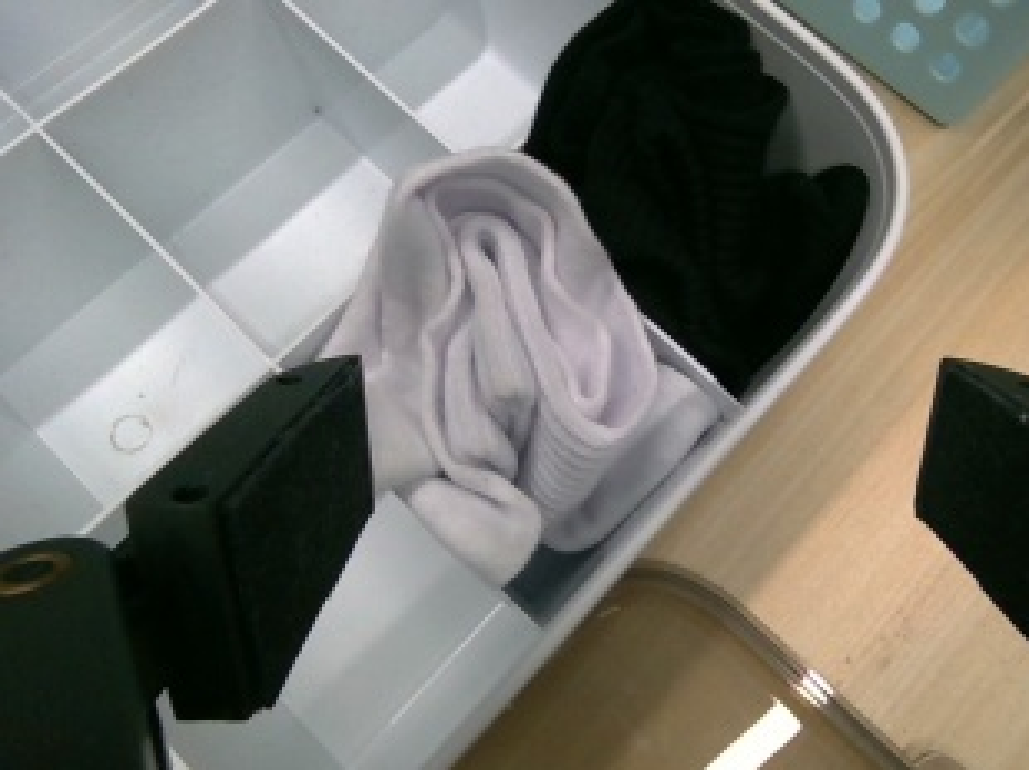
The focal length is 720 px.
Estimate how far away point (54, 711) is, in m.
0.049
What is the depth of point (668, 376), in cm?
15.4
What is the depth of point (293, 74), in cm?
20.2
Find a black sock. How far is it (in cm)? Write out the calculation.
Pixel: (692, 184)
Edge pixels: (609, 252), (784, 114)
Size in the image = sqrt((784 - 609)^2 + (252 - 114)^2) = 223 px
True size ≈ 4.7 cm
Depth = focal length * true size / size in the image = 720 * 4.7 / 223 = 15.2 cm
